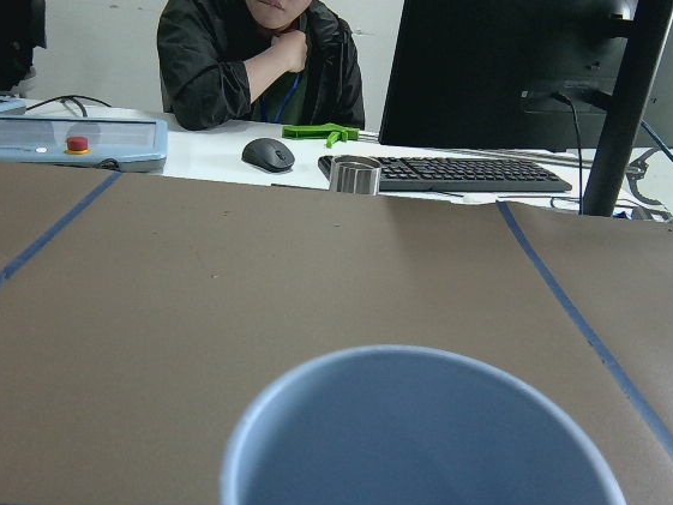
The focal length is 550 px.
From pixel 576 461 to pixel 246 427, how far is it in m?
0.084

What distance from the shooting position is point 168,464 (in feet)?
0.817

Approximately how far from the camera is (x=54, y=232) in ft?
1.449

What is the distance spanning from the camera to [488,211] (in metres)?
0.583

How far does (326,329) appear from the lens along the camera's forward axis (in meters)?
0.358

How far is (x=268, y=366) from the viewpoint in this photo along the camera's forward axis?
31.8 cm

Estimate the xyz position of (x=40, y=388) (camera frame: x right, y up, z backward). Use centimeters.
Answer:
(-15.1, -6.9, -28.5)

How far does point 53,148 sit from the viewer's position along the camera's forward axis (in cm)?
84.2

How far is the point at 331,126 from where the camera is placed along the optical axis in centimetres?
118.2

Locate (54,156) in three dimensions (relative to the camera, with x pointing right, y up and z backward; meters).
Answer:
(-0.405, 0.138, -0.801)

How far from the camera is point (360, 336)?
1.162ft

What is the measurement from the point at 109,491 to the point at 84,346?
0.108 meters

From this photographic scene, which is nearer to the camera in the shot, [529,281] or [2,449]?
[2,449]

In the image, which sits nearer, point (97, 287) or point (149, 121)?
point (97, 287)

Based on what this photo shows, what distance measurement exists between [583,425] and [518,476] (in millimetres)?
170

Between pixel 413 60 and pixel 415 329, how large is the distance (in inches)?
13.82

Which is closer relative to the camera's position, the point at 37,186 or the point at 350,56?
the point at 37,186
